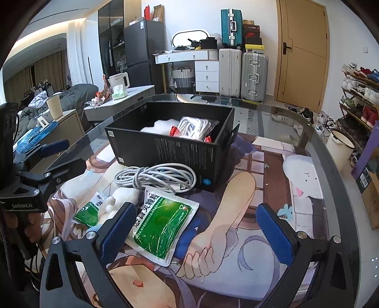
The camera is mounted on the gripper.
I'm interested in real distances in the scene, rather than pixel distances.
- How much distance lies between pixel (250,115) and pixel (174,77), point to point? Round it. Don't use digits.
- Two hundred nine centimetres
- Give me the direct distance from pixel (251,88) to pixel (173,41). Round it. Don't use digits.
- One hundred fifty-seven centimetres
- Which is the more distant of pixel (123,88) and pixel (174,77)?
- Pixel (174,77)
- Guess how far pixel (275,190) is from the lens. Round it. Don't use digits.
- Eighteen centimetres
- Tell me how far into the scene pixel (251,88) sits, measured from the camera. Round it. Don't use digits.
- One hundred sixty-four centimetres
- Depth estimate for pixel (173,41), please. Round it. Don't use digits.
- One hundred seventy-eight centimetres
- What's the z-distance of pixel (250,115) from the camera? Round it. Don't use digits.
- Forty-one centimetres
- Please tell me the depth of pixel (301,102) as seen from the camera. Round it. Don't use digits.
- One hundred eighty-three centimetres
